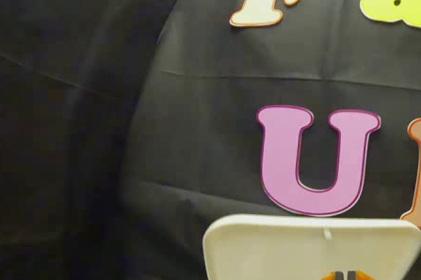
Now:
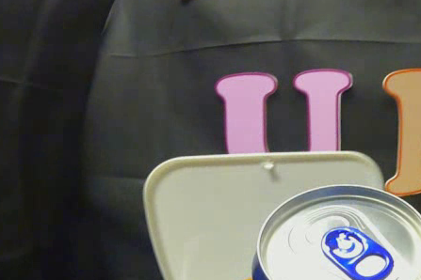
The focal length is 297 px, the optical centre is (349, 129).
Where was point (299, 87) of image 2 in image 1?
[333, 124]
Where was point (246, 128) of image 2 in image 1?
[281, 156]
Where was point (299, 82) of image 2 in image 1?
[333, 119]
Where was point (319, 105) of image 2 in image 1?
[349, 142]
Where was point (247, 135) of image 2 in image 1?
[281, 163]
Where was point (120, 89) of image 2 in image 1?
[166, 105]
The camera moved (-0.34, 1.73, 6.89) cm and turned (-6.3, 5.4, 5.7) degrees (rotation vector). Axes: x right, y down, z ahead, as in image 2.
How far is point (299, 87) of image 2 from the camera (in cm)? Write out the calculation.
Match in image 1: (333, 124)
Lens distortion: too large to triangulate
Estimated depth ≈ 59.9 cm
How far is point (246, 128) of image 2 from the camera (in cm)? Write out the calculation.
Match in image 1: (281, 156)
Lens distortion: too large to triangulate
Estimated depth ≈ 60.2 cm
